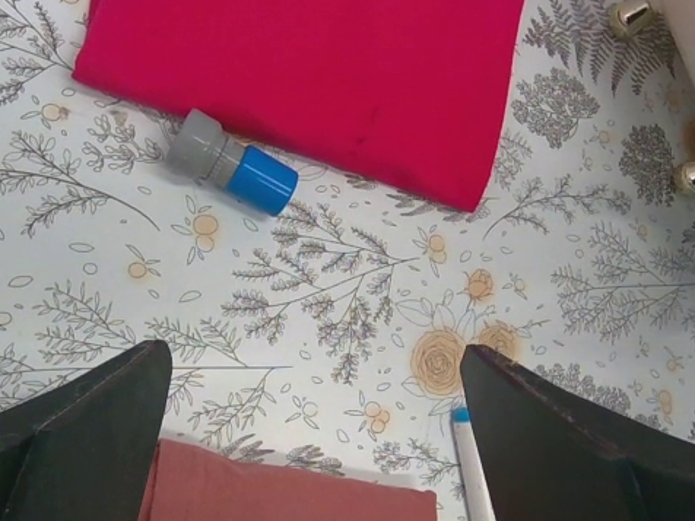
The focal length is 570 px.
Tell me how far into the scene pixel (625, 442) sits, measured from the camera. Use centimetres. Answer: 8 centimetres.
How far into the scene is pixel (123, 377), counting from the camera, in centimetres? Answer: 11 centimetres.
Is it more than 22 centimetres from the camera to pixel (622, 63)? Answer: Yes.
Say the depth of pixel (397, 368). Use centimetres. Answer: 33 centimetres.
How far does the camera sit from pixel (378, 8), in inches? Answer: 14 inches.
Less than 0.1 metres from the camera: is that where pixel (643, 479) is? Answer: Yes.
